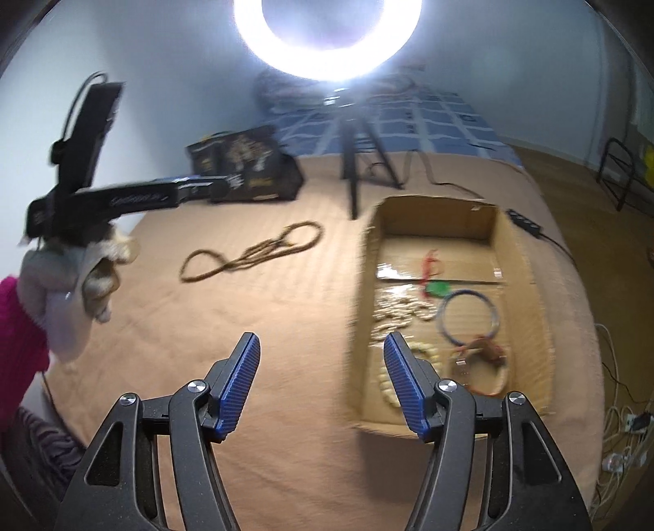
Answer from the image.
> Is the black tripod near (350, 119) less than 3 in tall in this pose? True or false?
false
